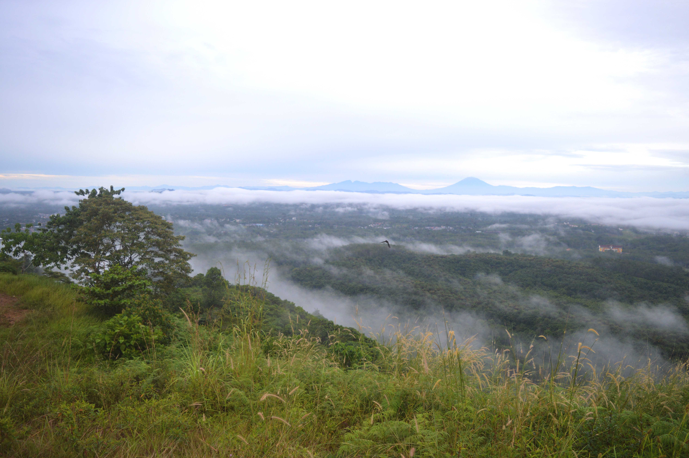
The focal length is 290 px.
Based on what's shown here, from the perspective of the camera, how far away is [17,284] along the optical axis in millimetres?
5649

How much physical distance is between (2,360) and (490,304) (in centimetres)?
5196

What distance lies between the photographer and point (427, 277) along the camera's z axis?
64.7 metres

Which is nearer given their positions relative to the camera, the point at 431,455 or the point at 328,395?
the point at 431,455

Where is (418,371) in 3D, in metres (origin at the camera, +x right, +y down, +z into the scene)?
(0.79, 1.53, 3.09)

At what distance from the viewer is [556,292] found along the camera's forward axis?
55749 mm

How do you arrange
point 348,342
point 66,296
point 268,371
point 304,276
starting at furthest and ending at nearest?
point 304,276 → point 348,342 → point 66,296 → point 268,371

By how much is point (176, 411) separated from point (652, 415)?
383 cm

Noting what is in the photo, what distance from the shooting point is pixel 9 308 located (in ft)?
15.3

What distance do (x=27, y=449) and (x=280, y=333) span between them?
280 centimetres

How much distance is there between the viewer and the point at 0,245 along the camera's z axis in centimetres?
1300

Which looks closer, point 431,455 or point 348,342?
point 431,455

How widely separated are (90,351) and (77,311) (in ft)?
5.69

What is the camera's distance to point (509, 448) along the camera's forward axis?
6.01 ft

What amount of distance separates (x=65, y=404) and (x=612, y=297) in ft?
228

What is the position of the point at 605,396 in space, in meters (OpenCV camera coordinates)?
(2.05, 1.32, 2.28)

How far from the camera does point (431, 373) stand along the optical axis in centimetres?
302

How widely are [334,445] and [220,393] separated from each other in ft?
3.92

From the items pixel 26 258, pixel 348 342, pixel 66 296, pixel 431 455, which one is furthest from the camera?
pixel 26 258

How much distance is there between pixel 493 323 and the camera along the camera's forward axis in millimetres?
38088

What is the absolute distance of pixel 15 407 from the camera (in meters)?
2.14

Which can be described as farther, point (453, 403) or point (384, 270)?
point (384, 270)

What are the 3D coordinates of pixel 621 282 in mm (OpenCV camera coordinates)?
(52191, 10289, 54728)
